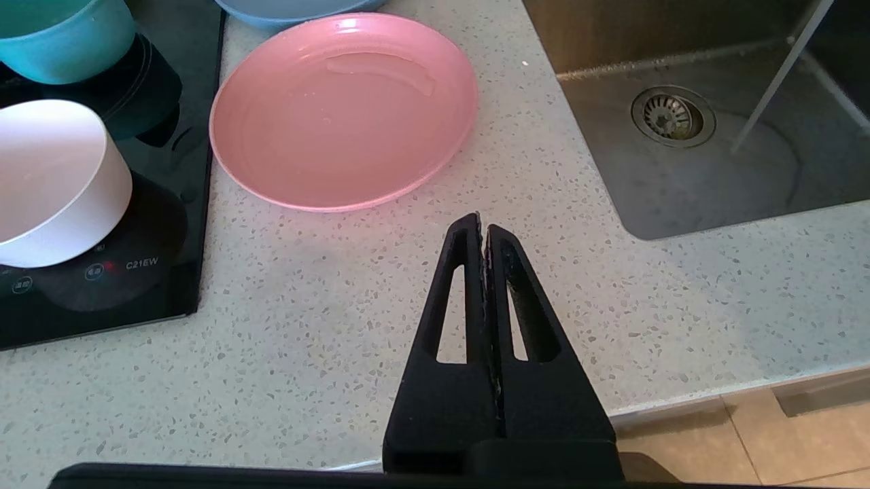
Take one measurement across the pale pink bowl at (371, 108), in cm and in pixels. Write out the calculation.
Real size ~ 19.8 cm
Opposite edges: (210, 133), (476, 92)
Apparent size = sqrt((476 - 210)**2 + (133 - 92)**2) = 269 px
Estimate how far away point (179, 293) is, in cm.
28.1
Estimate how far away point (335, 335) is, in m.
0.264
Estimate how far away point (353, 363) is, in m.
0.255
